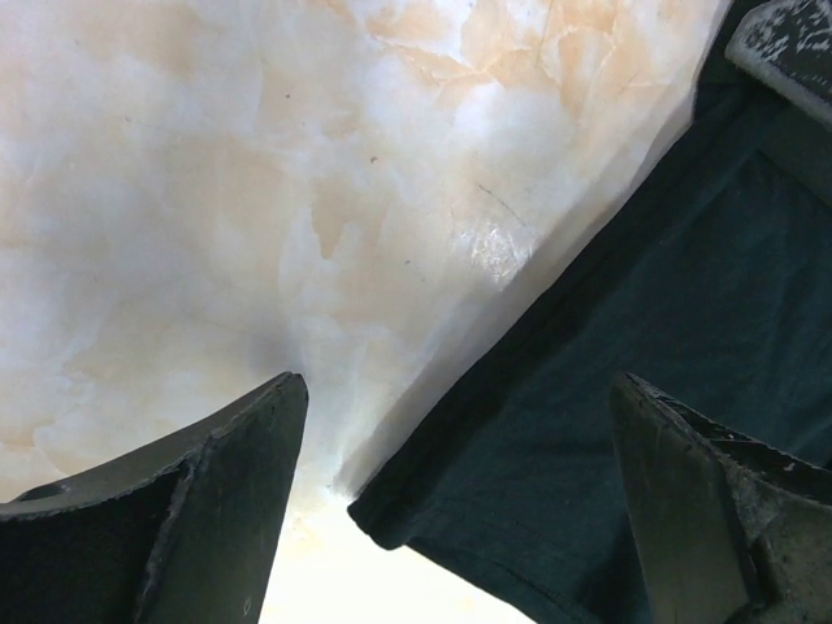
In the left-right direction, the black cloth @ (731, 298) is displaced from the claw by 9.5 centimetres right.
Along where the gripper points, the separation between its tips and the black cloth is 4.6 centimetres.
